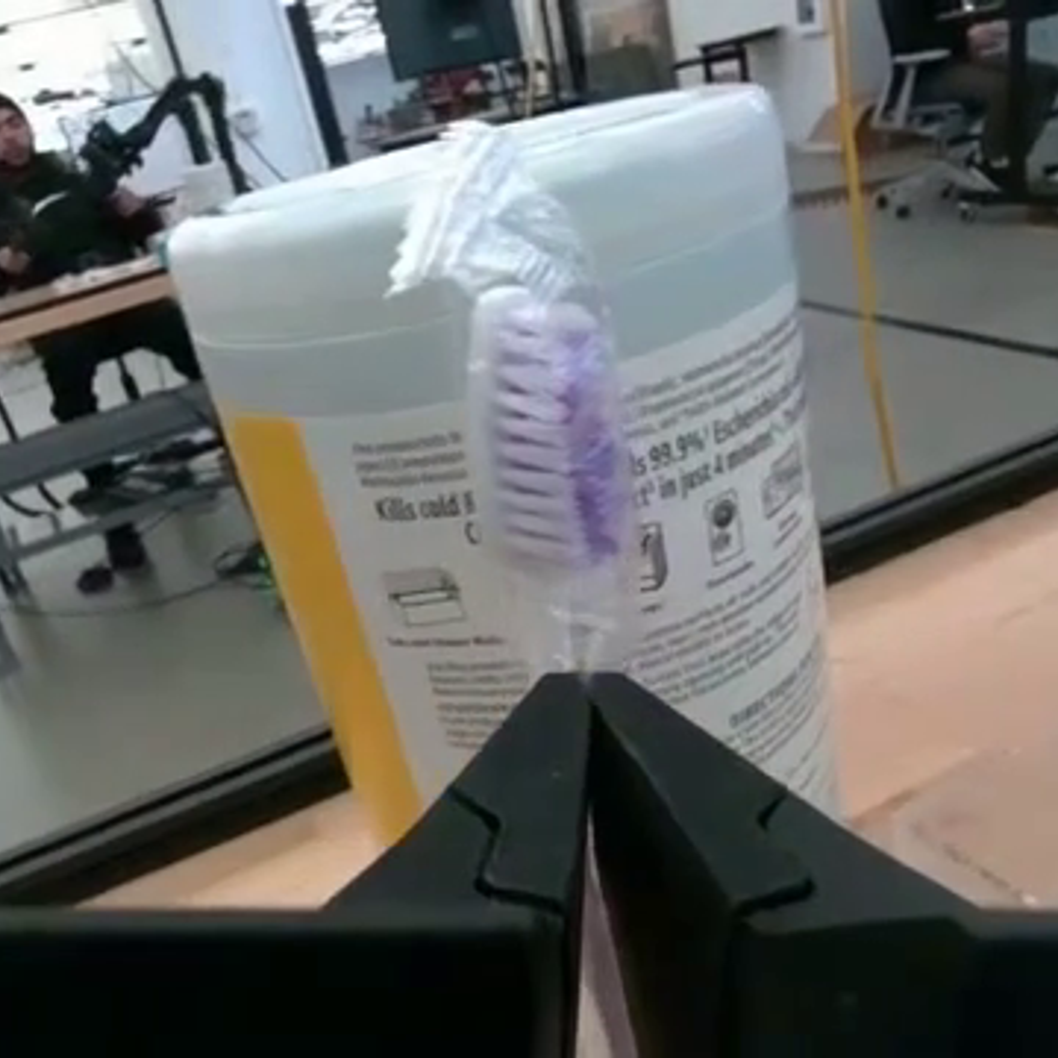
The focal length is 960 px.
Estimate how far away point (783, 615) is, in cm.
16.2
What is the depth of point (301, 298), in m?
0.133
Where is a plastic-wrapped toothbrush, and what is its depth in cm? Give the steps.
Location: (492, 239)
Opposite edges: (471, 419), (615, 369)
Size in pixels = √((615 − 471)² + (419 − 369)²) = 152 px
Actual size ≈ 1.9 cm
Distance = focal length × actual size ÷ size in pixels = 960 × 1.9 ÷ 152 = 12.0 cm
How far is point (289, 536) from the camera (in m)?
0.158
